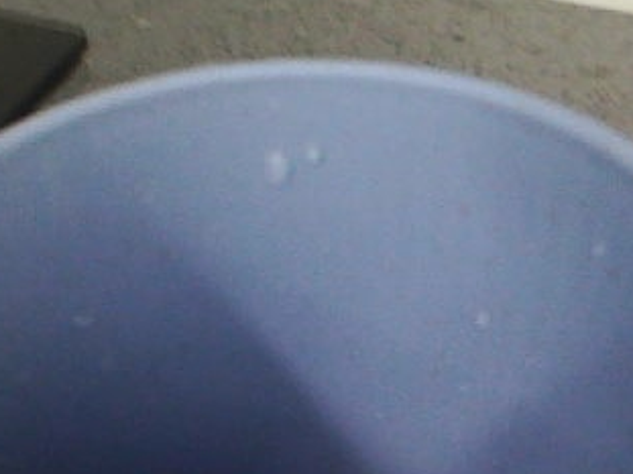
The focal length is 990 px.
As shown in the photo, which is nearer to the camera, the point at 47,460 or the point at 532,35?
the point at 47,460

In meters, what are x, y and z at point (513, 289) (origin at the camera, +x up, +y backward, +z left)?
(-0.007, -0.126, -0.025)

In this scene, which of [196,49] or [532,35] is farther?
[532,35]

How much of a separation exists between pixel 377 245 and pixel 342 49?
0.226 m

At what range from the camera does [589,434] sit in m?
0.113

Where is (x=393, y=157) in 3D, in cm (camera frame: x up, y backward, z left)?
(1.0, -13.0, -1.0)

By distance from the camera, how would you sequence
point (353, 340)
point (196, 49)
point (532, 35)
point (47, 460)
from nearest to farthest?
point (47, 460) < point (353, 340) < point (196, 49) < point (532, 35)

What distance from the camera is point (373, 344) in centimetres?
13.9

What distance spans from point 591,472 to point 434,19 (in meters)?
0.284

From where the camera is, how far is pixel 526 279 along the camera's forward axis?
0.407ft

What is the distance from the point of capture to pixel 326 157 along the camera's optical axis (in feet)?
0.435

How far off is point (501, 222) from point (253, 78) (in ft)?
0.119

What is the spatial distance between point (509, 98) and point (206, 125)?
0.126 feet

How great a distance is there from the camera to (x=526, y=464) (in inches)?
4.86

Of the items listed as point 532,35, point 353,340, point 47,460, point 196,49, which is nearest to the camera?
point 47,460

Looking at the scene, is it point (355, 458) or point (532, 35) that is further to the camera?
point (532, 35)

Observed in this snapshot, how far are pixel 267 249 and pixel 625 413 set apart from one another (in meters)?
0.052

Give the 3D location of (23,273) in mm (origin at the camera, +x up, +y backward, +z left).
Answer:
(-4, -116, 34)

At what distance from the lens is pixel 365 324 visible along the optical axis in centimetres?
13.8

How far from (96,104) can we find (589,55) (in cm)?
27.4

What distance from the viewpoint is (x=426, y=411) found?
0.137 m

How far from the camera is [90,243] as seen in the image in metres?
0.123

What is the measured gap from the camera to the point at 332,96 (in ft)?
0.421
